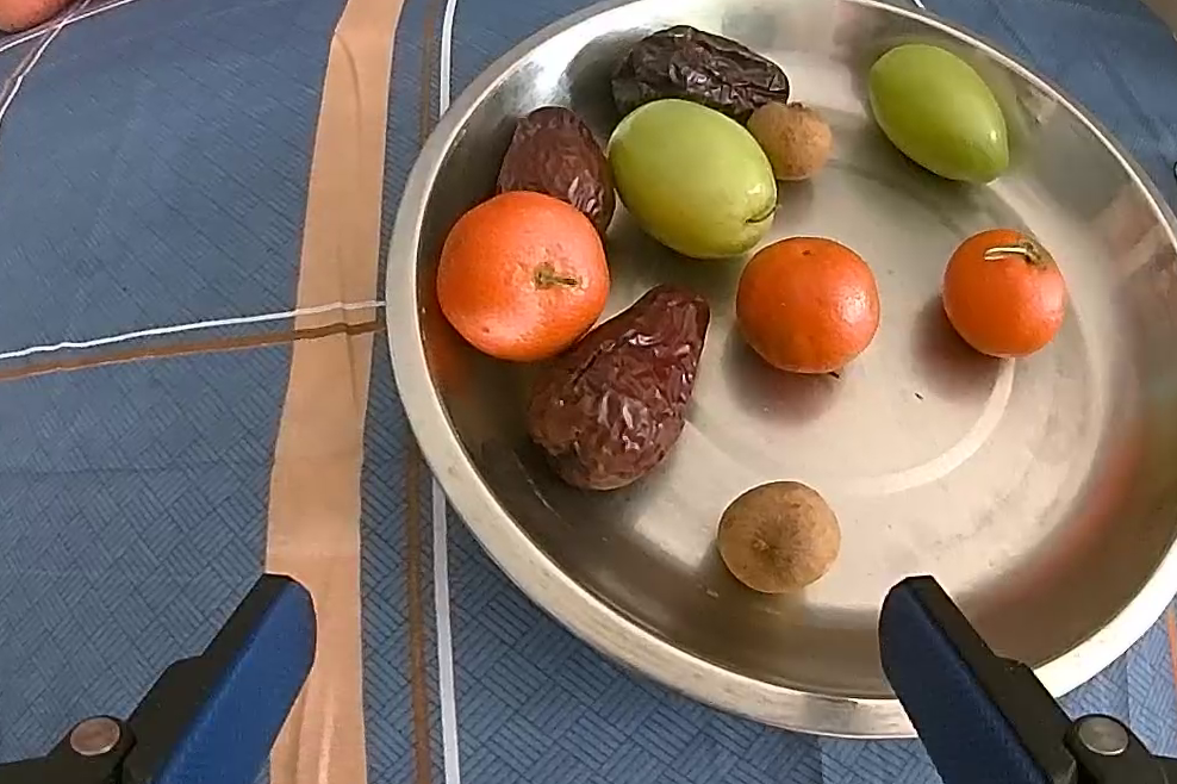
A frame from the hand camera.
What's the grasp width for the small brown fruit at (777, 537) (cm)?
2.5 centimetres
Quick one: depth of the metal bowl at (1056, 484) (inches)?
6.6 inches
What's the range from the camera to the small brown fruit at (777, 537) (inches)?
5.7 inches
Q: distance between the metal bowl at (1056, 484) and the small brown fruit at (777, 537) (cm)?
9.0 centimetres
